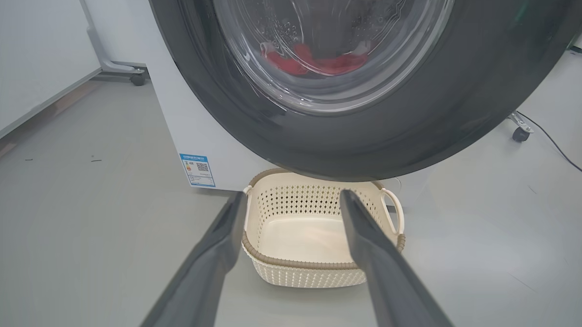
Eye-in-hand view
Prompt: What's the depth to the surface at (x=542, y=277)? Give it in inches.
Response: roughly 21.0 inches

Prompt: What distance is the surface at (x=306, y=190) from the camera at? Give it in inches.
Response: roughly 19.9 inches

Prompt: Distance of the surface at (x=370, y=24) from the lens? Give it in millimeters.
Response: roughly 371 millimeters

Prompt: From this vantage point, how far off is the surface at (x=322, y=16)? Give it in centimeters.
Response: roughly 37.6 centimeters

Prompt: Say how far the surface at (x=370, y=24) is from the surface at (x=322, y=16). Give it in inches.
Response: roughly 2.9 inches

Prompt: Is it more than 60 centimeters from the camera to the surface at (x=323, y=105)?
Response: no

